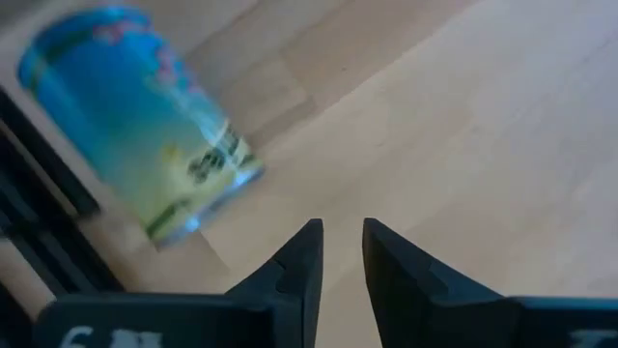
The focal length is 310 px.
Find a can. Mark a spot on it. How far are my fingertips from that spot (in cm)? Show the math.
Where the fingertips would meet: pixel (340, 232), depth ≈ 11.0 cm
Can: pixel (103, 73), depth ≈ 12.8 cm
Ahead = object depth − fingertip depth = 12.8 − 11.0 = 1.8 cm
Right of the fingertips ≈ -9.6 cm
Down from the fingertips ≈ -6.2 cm
Total distance = √(ahead² + right² + down²) = √(1.8² + (-9.6)² + (-6.2)²) = 11.6 cm
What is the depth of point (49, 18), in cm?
18.8
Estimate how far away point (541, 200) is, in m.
0.210
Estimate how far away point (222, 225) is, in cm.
19.8
